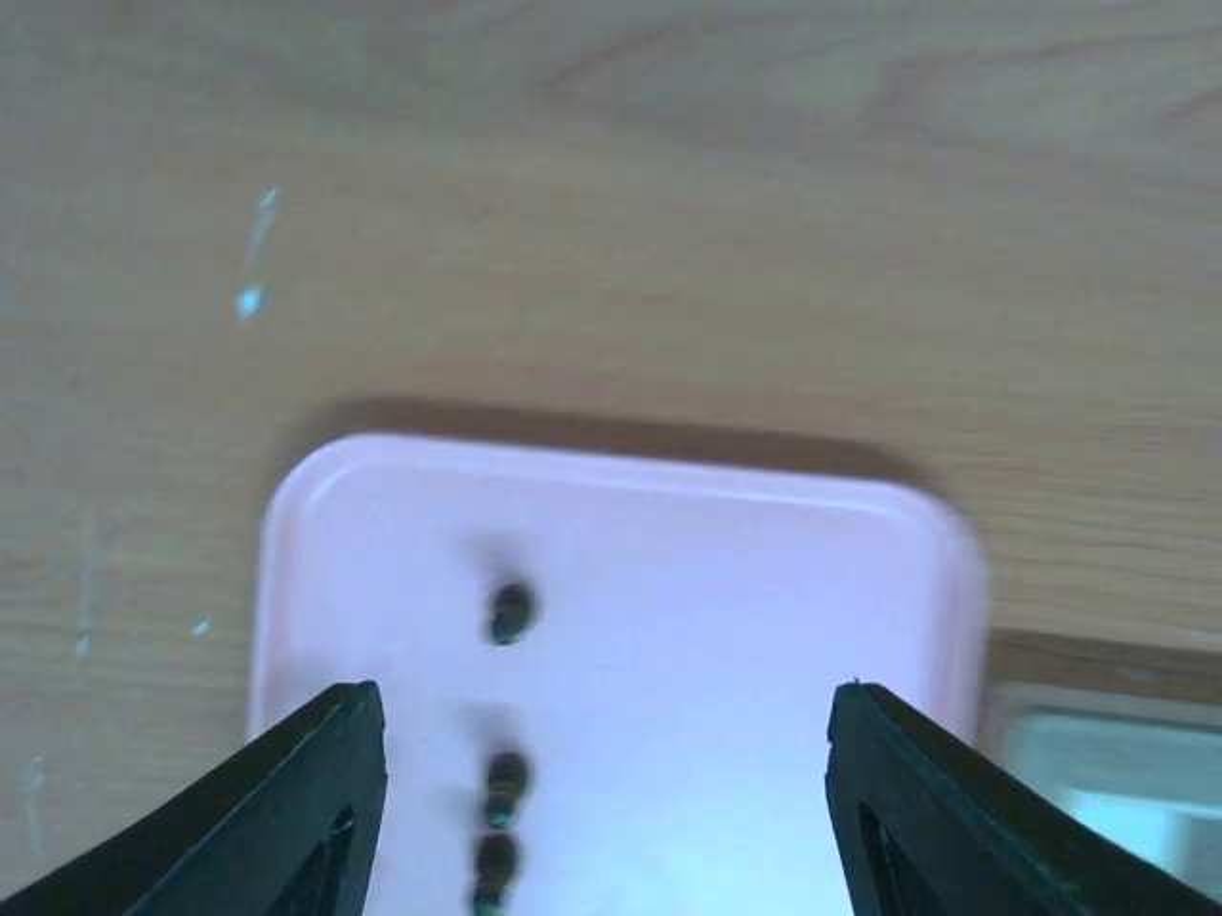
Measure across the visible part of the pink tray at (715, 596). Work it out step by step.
Real size ~ 22.6 cm
Edge pixels: (253, 663), (972, 728)
Size in pixels = sqrt((972 - 253)**2 + (728 - 663)**2) = 722 px
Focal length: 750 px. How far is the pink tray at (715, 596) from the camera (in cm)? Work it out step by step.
Distance from the camera = focal length * real size / size in pixels = 750 * 22.6 / 722 = 23.5 cm
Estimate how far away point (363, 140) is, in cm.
23.2
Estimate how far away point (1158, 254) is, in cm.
23.3
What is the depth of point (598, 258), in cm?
23.4
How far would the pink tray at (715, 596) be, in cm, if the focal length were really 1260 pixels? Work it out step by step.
Distance from the camera = focal length * real size / size in pixels = 1260 * 22.6 / 722 = 39.4 cm
